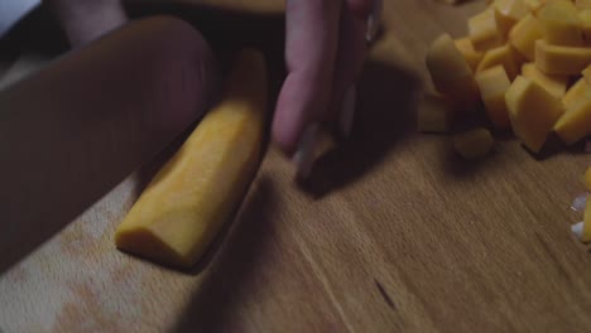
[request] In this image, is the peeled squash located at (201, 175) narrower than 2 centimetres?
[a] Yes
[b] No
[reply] b
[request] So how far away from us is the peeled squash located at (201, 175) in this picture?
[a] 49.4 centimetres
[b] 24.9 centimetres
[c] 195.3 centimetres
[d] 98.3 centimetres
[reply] a
